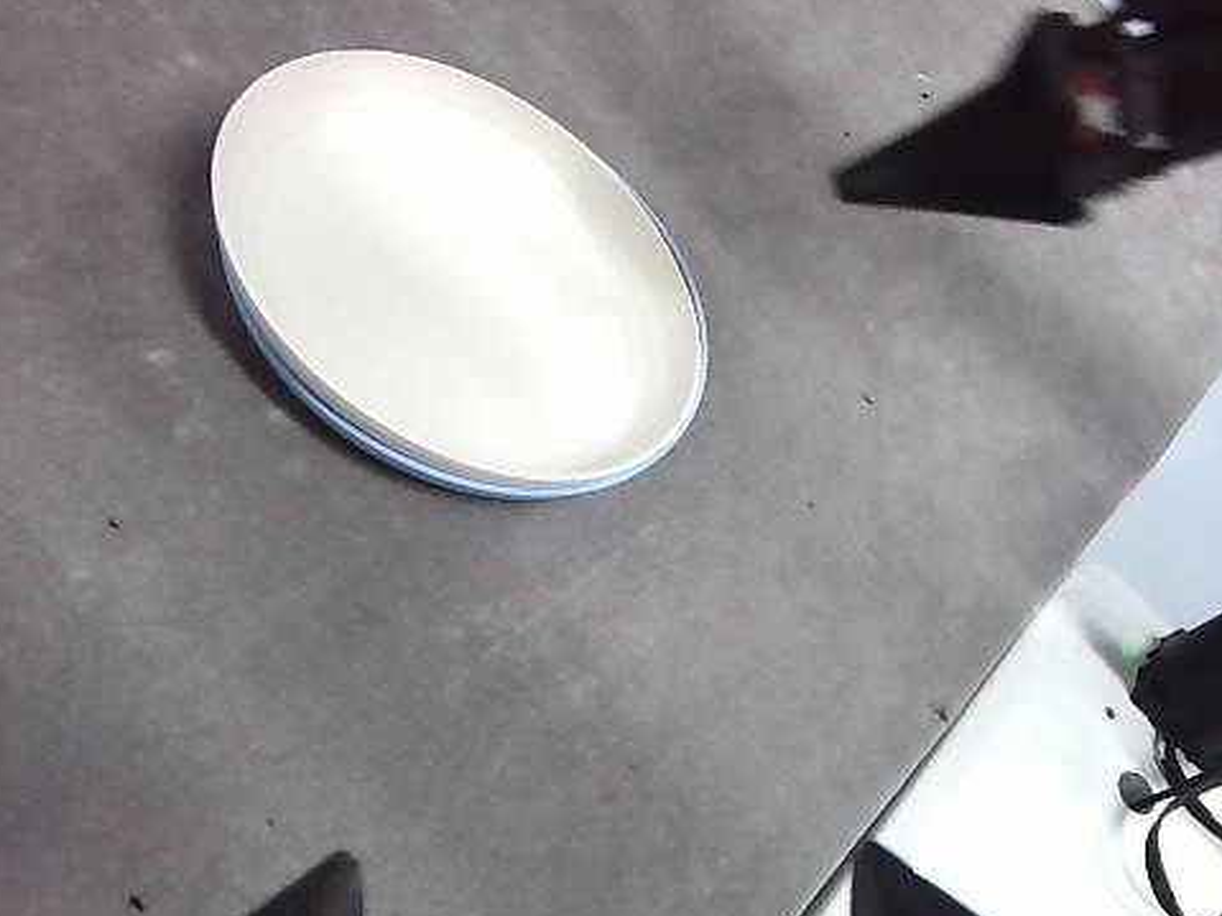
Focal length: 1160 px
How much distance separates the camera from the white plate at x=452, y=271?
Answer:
about 483 millimeters
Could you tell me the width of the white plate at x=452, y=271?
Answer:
about 209 millimeters
